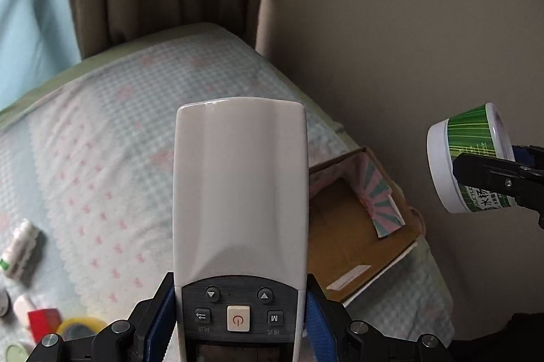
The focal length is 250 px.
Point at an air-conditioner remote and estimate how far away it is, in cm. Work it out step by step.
Location: (239, 226)
Edges: (173, 256), (306, 256)
Apparent size = 306 − 173 = 133 px
Real size ≈ 5.3 cm
Distance = focal length × real size ÷ apparent size = 250 × 5.3 ÷ 133 = 10.0 cm
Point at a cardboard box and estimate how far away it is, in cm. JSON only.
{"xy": [360, 238], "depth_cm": 40.9}
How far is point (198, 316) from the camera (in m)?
0.096
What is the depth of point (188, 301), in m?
0.096
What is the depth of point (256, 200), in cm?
9.6
